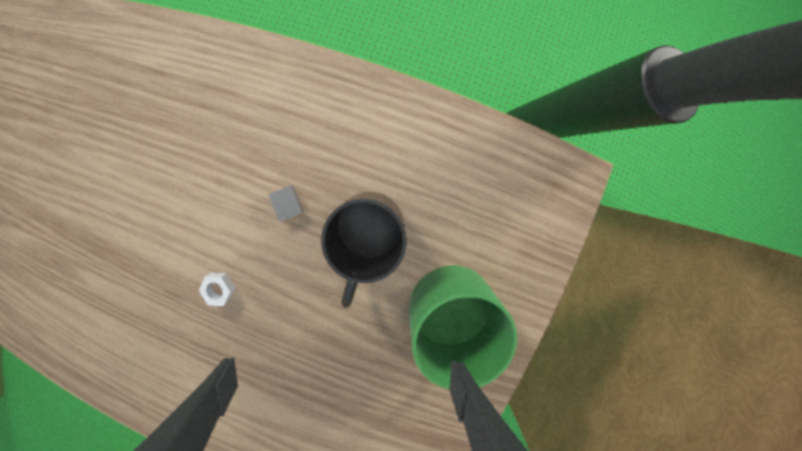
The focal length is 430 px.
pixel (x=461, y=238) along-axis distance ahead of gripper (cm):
27.4
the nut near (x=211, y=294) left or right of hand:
left
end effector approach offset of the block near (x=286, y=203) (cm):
27.4
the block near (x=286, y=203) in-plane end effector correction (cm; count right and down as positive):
(-7.1, -2.9)
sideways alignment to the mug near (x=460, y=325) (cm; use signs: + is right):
10.9
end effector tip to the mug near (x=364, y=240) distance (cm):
27.6
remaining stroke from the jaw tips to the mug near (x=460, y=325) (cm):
26.5
